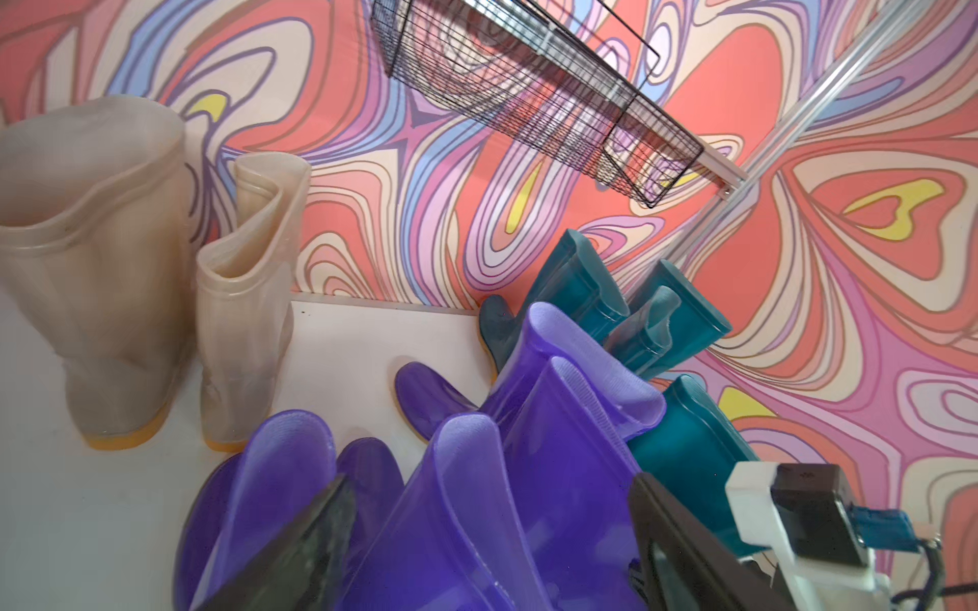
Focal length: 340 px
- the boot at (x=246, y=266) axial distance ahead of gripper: 0.145 metres.
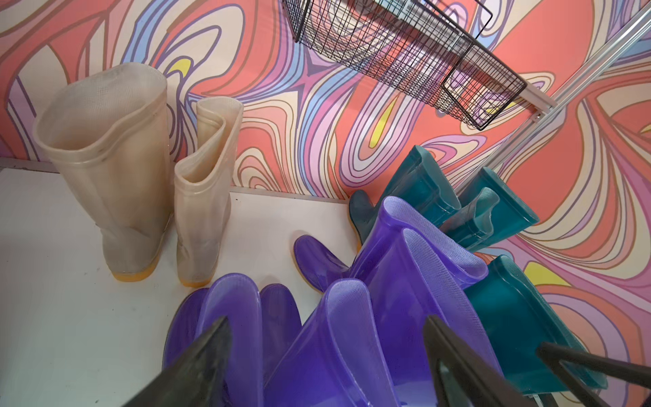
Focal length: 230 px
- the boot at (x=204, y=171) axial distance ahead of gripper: 0.153 metres.
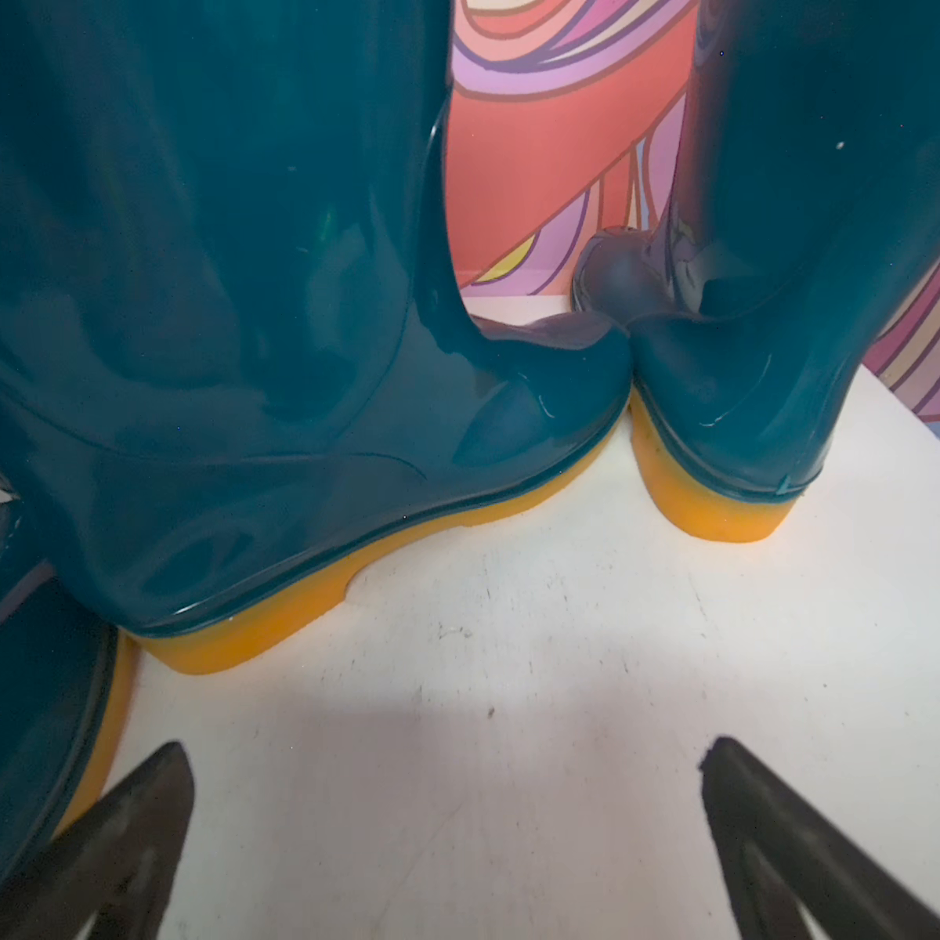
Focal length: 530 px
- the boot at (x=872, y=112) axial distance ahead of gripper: 0.096 metres.
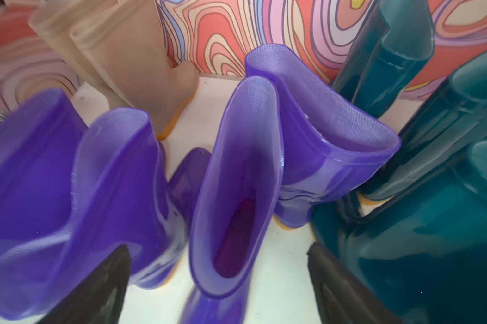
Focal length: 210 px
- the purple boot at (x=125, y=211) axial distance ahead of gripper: 0.078 metres.
